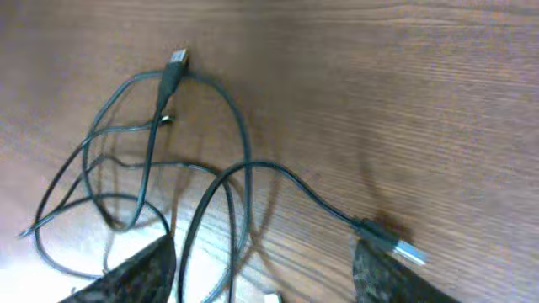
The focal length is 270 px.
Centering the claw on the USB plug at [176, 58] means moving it 0.070 m left and 0.049 m up.
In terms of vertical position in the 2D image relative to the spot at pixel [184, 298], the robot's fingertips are further up.
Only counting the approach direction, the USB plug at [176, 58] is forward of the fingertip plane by 0.146 m.
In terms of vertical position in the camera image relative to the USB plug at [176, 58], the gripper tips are further down.
